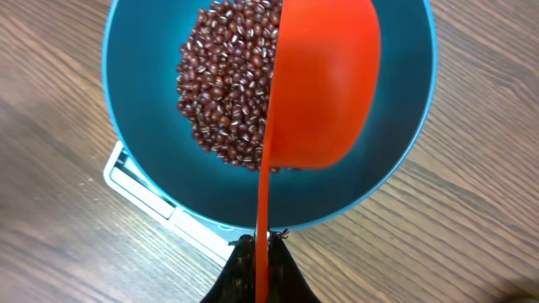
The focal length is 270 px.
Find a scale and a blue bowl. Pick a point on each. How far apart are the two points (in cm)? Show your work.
Scale: at (208, 236), depth ≈ 23.6 cm
Blue bowl: at (210, 188), depth ≈ 16.5 cm
Gap in the image plane ≈ 5.4 cm
Depth gap = 23.6 - 16.5 = 7.1 cm
Distance = √(gap in the image plane² + depth gap²) = √(5.4² + 7.1²) = 8.9 cm
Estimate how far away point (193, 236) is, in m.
0.238
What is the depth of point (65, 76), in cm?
25.4
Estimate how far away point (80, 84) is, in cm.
25.3
